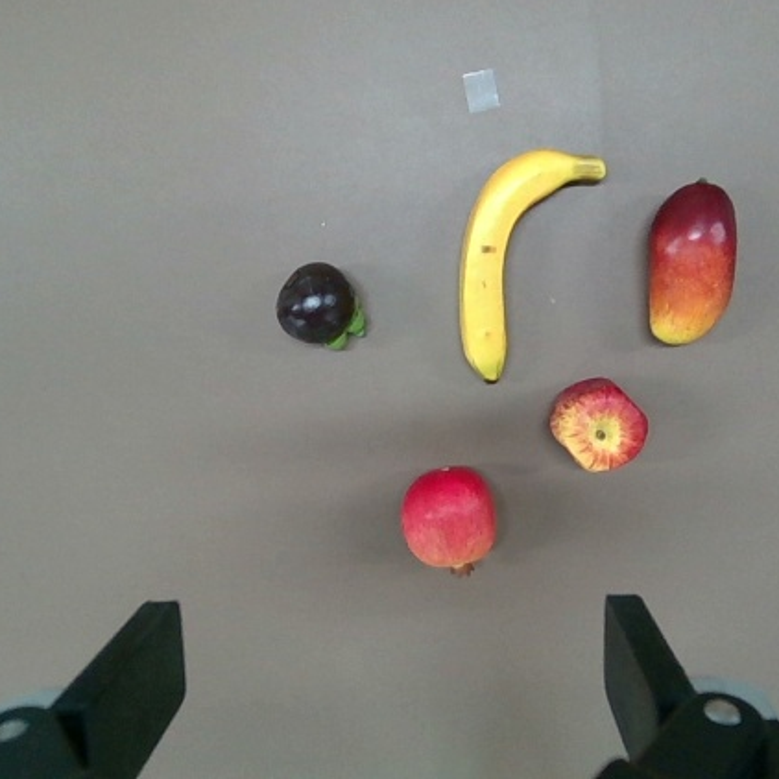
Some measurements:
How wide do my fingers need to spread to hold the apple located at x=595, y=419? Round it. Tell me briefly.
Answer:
Around 3 inches, I'd say.
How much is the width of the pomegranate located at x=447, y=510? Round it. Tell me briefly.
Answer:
3 inches or so.
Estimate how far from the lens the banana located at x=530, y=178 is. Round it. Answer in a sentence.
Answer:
The camera is 21 inches from the banana located at x=530, y=178.
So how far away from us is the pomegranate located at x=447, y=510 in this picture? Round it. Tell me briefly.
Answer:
About 21 inches.
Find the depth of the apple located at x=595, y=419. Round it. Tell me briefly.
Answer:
Around 21 inches.
